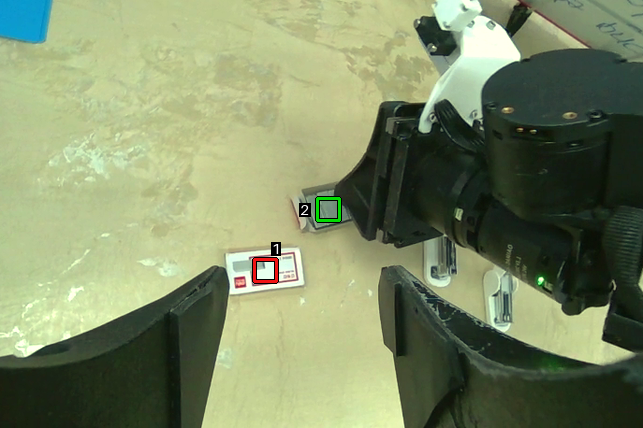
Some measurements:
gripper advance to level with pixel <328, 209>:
19cm.
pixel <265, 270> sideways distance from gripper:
5cm to the left.
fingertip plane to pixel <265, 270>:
12cm.
